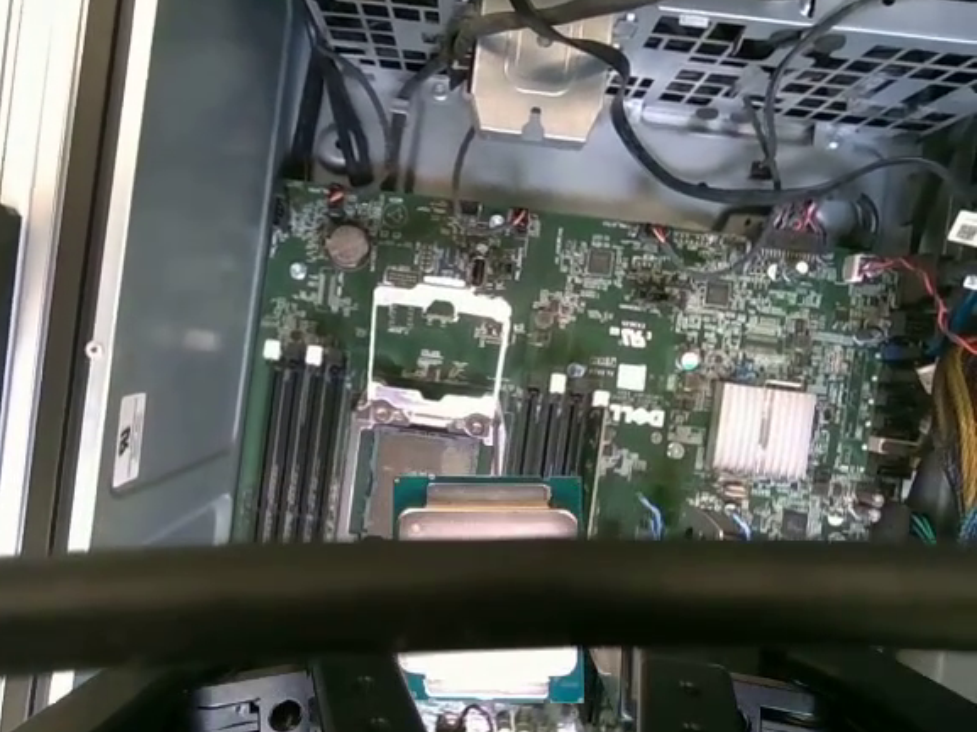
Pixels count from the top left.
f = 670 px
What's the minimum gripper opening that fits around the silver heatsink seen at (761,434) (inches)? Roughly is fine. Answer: 2 inches
